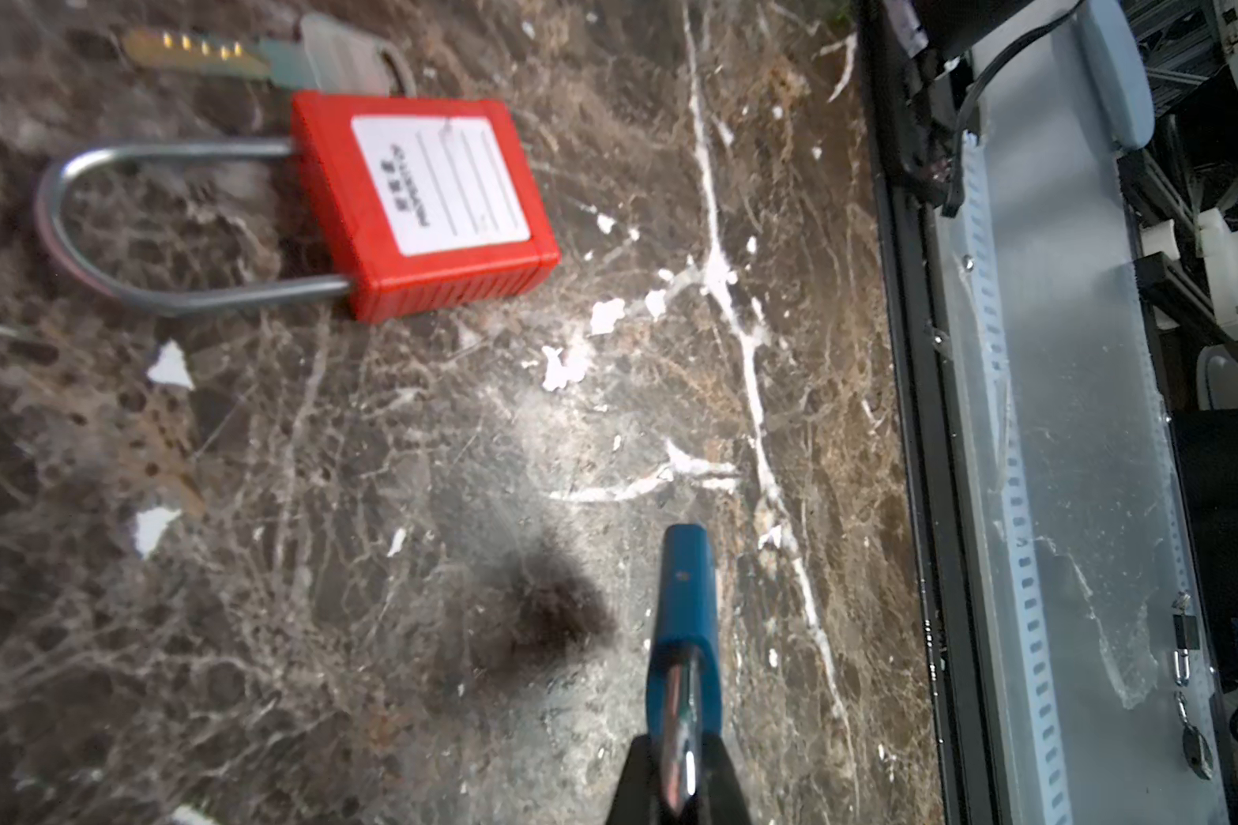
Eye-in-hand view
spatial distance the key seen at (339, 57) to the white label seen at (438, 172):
4.1 cm.
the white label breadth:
3.0 cm.
